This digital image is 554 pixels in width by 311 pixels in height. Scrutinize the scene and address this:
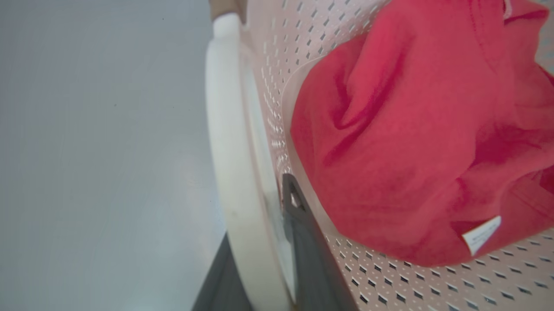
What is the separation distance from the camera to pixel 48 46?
35.3 cm

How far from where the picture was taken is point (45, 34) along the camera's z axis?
352mm
